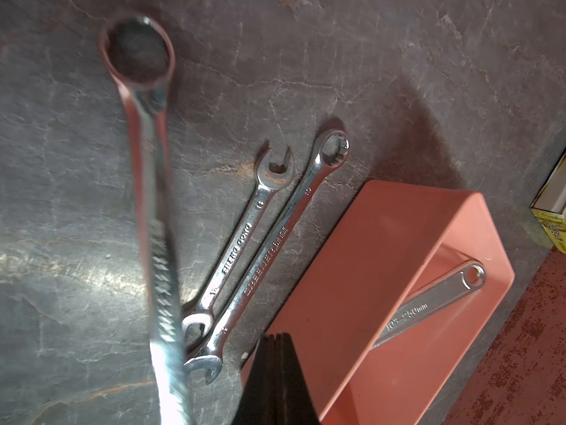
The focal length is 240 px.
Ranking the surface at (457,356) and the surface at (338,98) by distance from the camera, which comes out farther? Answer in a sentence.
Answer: The surface at (457,356) is more distant.
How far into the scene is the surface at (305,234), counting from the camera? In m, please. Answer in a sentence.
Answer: It's about 0.211 m away.
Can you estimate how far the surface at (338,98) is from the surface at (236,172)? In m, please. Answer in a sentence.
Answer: It comes to 0.096 m.
